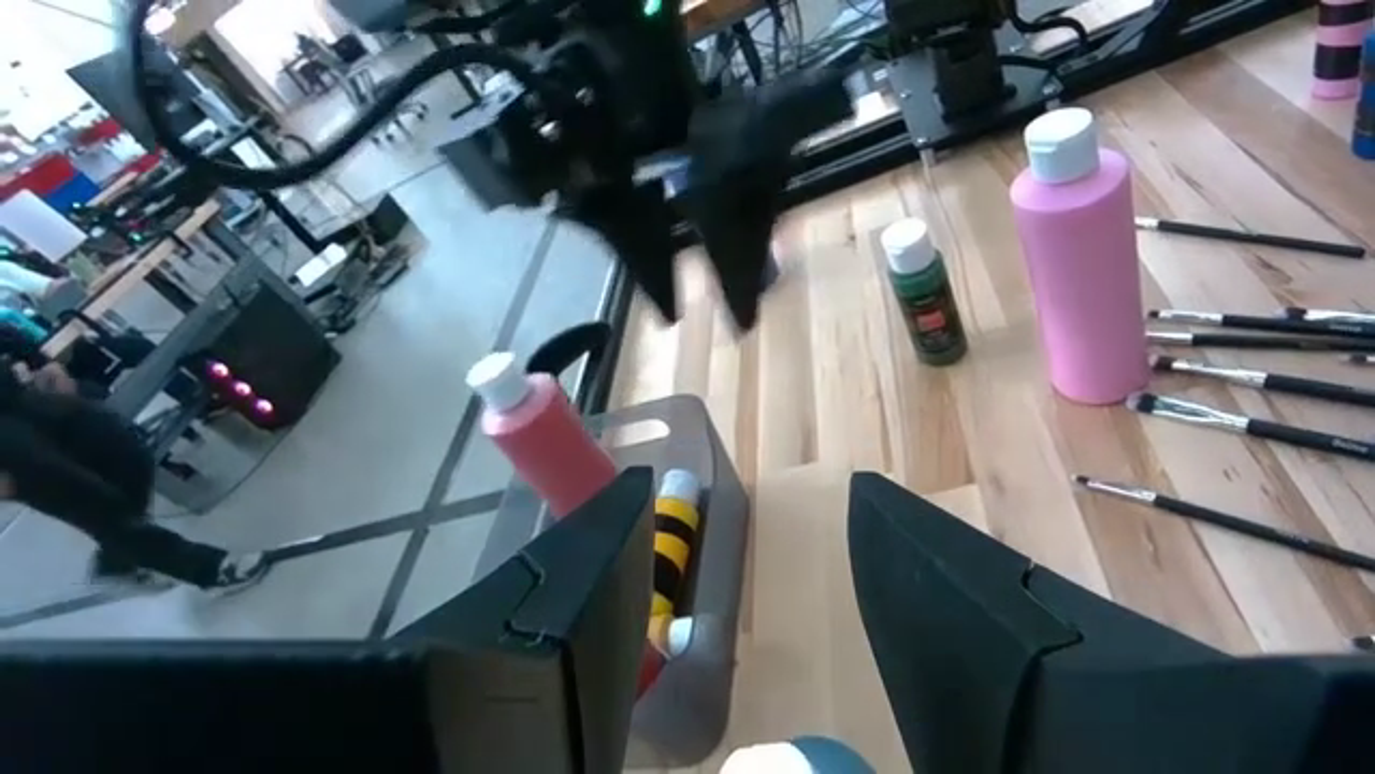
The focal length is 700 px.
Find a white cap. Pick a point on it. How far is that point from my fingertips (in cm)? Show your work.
Where the fingertips would meet: pixel (756, 514), depth: about 11.0 cm
White cap: pixel (1062, 132), depth: about 30.1 cm
Forward = object depth - fingertip depth = 30.1 - 11.0 = 19.1 cm
Right of the fingertips: about 15.1 cm
Down from the fingertips: about -13.3 cm
Total distance = sqrt(forward^2 + right^2 + down^2) = sqrt(19.1^2 + 15.1^2 + (-13.3)^2) = 27.7 cm
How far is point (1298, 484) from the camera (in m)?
0.312
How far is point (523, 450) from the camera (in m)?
0.397
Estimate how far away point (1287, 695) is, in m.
0.036
